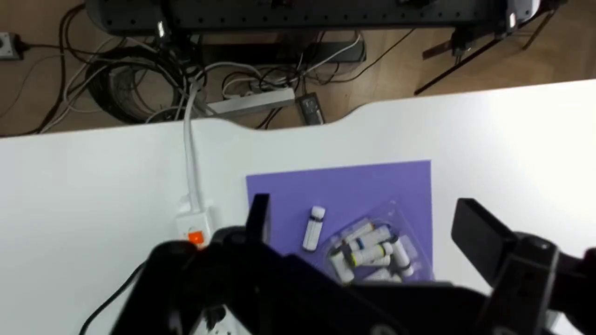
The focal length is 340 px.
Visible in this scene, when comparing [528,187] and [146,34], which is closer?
[146,34]

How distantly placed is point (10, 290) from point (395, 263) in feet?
2.029

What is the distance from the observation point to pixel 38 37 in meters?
1.350

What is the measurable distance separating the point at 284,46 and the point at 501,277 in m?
1.387

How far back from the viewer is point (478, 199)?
624 mm

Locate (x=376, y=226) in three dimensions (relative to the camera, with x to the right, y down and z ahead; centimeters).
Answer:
(13.3, 10.0, 59.1)

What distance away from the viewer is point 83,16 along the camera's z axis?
1356 millimetres

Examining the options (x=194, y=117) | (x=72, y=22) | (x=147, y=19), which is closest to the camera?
(x=147, y=19)

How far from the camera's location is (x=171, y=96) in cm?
141.5

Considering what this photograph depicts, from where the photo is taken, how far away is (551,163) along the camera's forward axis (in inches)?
24.82

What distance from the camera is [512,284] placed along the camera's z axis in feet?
0.287

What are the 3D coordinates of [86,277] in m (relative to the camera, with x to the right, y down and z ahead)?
(-0.344, 0.176, 0.553)

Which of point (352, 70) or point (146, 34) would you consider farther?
point (352, 70)

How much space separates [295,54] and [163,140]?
96.7 centimetres

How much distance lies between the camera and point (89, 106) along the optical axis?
140.9cm

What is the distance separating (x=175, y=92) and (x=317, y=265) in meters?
1.091

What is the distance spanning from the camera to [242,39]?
1.358 m

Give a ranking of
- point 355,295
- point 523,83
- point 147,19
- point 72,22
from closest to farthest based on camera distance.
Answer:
point 355,295, point 147,19, point 72,22, point 523,83

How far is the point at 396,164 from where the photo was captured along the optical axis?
59.3 cm

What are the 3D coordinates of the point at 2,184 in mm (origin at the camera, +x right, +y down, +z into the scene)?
(-445, 22, 512)

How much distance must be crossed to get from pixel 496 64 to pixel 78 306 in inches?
68.93

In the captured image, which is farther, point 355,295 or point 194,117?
point 194,117

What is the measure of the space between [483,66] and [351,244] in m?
1.365
